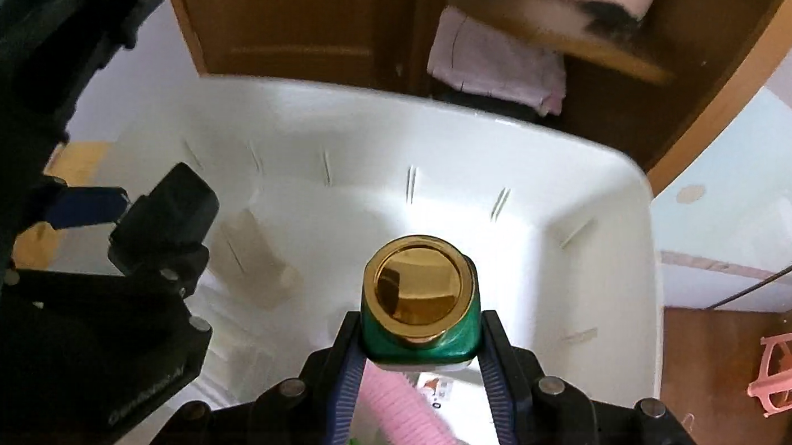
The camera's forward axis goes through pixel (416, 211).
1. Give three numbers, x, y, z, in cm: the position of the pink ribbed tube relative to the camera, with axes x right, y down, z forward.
(-0.3, 8.3, 13.3)
